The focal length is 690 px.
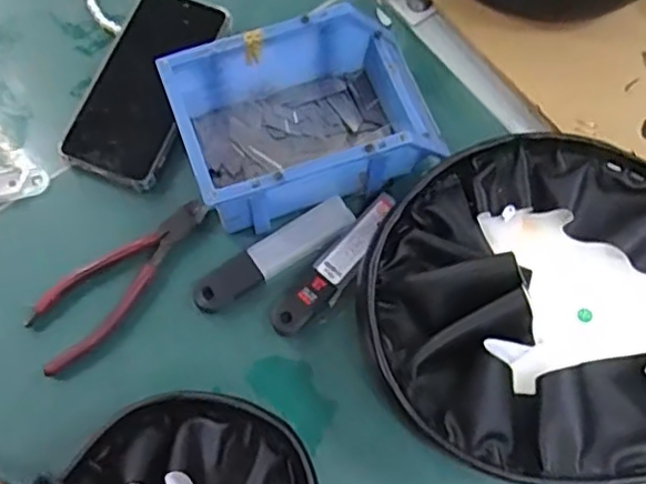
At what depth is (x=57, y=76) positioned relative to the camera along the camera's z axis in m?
0.555

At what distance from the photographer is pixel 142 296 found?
1.595ft

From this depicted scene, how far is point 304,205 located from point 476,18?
0.222 m

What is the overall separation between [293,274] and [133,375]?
132 millimetres

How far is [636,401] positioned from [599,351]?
0.036 meters

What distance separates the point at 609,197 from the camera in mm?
457

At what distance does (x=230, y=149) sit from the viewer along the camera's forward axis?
0.525 meters

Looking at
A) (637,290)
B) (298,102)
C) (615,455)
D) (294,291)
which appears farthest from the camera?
(298,102)

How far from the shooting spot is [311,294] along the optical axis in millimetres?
484

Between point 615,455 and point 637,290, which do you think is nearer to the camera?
point 615,455

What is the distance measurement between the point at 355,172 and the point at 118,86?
203mm

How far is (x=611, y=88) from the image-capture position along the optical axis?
550 mm

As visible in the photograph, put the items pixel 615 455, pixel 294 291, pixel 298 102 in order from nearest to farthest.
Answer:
pixel 615 455
pixel 294 291
pixel 298 102

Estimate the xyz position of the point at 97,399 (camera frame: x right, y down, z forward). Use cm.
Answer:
(-15.6, 10.9, 47.4)

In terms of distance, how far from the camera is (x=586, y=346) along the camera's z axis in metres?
0.429

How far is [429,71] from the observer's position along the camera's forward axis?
1.922ft

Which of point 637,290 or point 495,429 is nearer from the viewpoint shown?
point 495,429

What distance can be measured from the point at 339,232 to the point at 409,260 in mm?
74

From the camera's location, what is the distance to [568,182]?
456 millimetres

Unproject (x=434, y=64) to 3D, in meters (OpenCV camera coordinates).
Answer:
(0.093, -0.148, 0.591)

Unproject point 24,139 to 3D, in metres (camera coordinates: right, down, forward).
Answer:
(-0.230, -0.079, 0.536)

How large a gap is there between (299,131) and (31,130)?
0.207 metres
